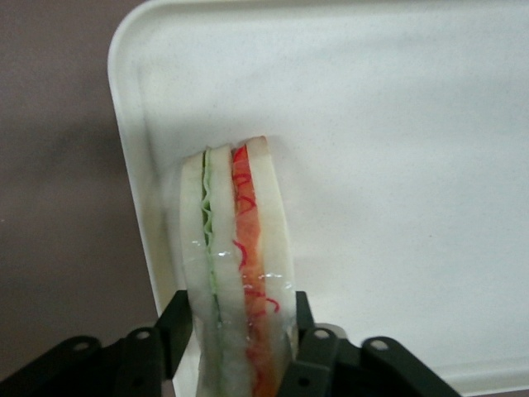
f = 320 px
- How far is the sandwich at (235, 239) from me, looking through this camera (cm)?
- 13.5 centimeters.
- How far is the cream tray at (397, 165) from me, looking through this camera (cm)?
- 18.6 centimeters.
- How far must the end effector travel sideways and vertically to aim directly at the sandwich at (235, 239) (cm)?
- 0.1 centimeters to the left / 4.1 centimeters up.
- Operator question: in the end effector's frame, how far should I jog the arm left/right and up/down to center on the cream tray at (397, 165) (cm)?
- 8.9 centimeters to the right / 6.9 centimeters up.
